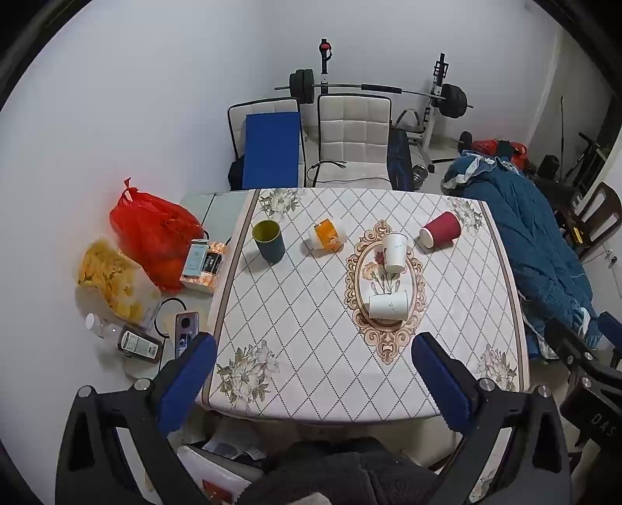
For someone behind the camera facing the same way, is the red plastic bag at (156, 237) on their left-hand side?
yes
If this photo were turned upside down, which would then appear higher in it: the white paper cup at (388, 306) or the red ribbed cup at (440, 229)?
the white paper cup
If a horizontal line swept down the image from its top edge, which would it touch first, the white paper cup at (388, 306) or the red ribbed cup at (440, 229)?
the red ribbed cup
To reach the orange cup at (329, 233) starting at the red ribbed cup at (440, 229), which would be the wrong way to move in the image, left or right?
right
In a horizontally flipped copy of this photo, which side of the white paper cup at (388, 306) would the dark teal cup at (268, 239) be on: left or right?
right
